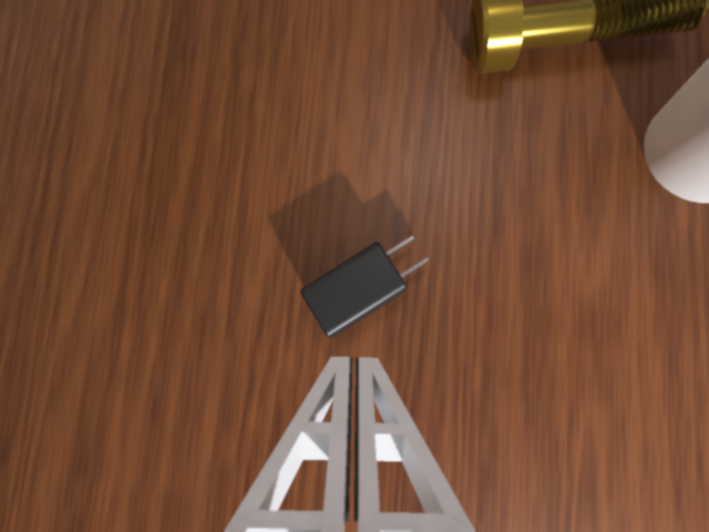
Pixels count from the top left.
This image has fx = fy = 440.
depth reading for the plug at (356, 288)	8.0 inches
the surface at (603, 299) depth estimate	8.6 inches
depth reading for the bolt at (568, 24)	8.3 inches
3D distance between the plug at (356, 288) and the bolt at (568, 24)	6.3 inches
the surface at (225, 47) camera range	9.9 inches
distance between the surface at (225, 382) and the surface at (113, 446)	2.6 inches
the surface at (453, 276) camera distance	8.8 inches
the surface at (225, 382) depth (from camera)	8.9 inches
